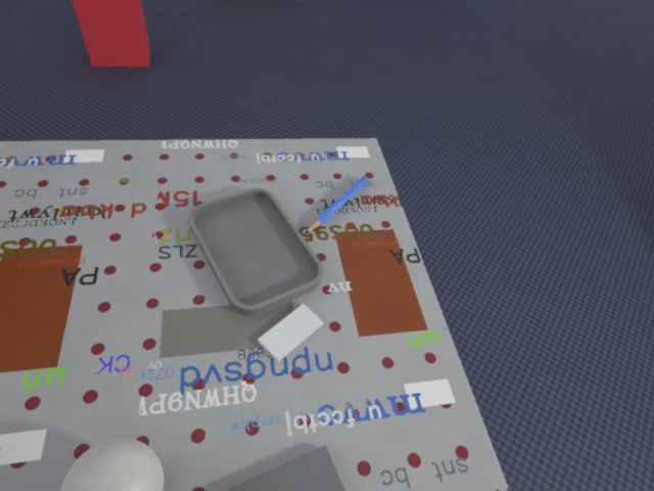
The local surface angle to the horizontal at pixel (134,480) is 36°.
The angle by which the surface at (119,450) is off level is 36°.
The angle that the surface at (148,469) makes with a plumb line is 35°.
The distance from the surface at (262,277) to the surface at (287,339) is 7.9 centimetres.
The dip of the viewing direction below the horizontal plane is 50°.
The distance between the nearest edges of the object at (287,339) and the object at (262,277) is 1.1 centimetres.
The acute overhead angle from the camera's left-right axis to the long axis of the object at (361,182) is 53°.
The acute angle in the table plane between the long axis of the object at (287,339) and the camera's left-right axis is 46°.
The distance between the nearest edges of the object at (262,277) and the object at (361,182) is 0.8 centimetres.
